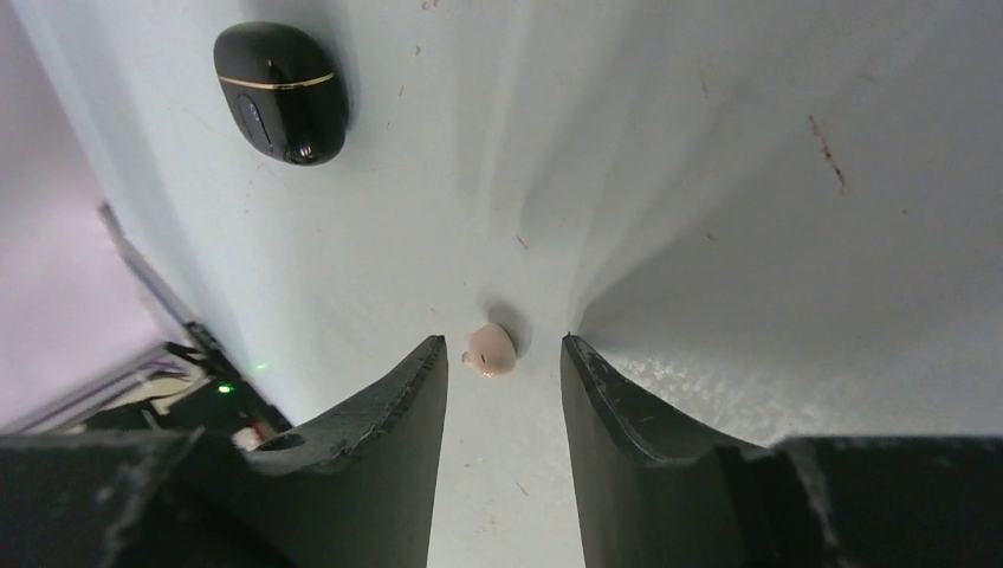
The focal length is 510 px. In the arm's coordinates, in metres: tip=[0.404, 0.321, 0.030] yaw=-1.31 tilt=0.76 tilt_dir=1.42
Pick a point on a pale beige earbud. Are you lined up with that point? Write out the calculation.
Pale beige earbud: at (489, 355)
Where the gripper would land if lowered vertically: (536, 320)
Offset right in the picture ≈ -0.015 m
Offset up in the picture ≈ -0.020 m
Picture right, in the arm's axes = (cos(yaw), sin(yaw)) = (cos(-1.31), sin(-1.31)) = (0.258, -0.966)
Picture up, in the arm's axes = (-sin(yaw), cos(yaw)) = (0.966, 0.258)
Move = offset right × picture right + offset up × picture up = -0.015 × (0.258, -0.966) + (-0.020) × (0.966, 0.258) = (-0.023, 0.009) m
Target = tip + move = (0.404, 0.321) + (-0.023, 0.009) = (0.381, 0.330) m
Distance to move = √((-0.023)² + 0.009²) = 0.025 m
Lined up (within 0.02 m)? 0.025 ≥ 0.02, so no
